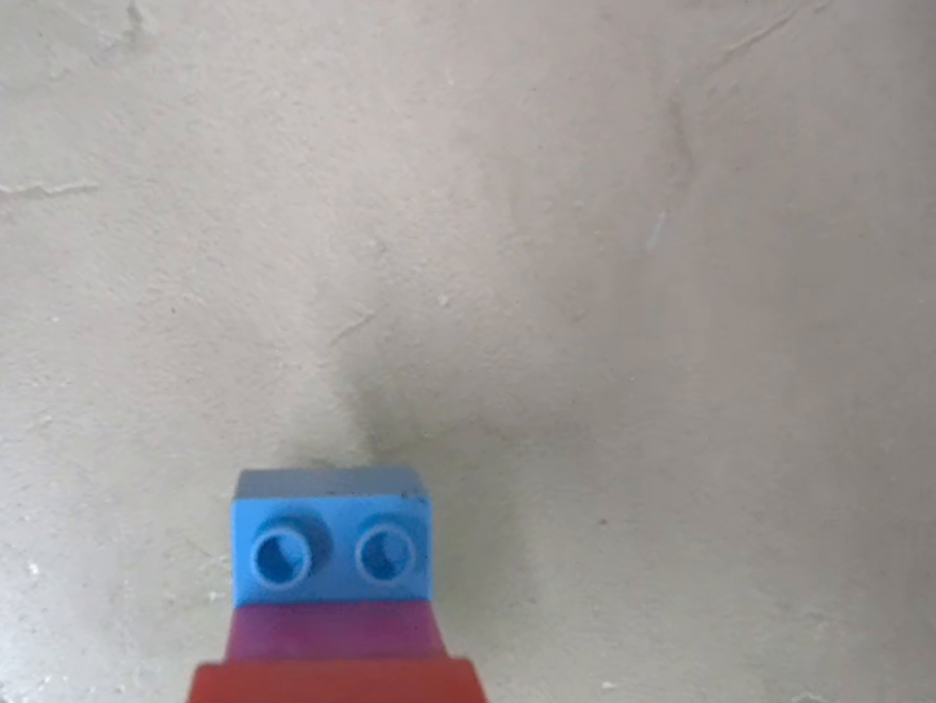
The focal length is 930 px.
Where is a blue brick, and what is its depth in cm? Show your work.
Position in the image: (325, 528)
Edge pixels: (232, 537), (431, 533)
Apparent size = √((431 − 232)² + (537 − 533)²) = 199 px
True size ≈ 3.0 cm
Distance = focal length × true size ÷ apparent size = 930 × 3.0 ÷ 199 = 14.0 cm
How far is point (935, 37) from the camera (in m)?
0.204
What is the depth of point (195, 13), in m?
0.195
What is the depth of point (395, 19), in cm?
19.7
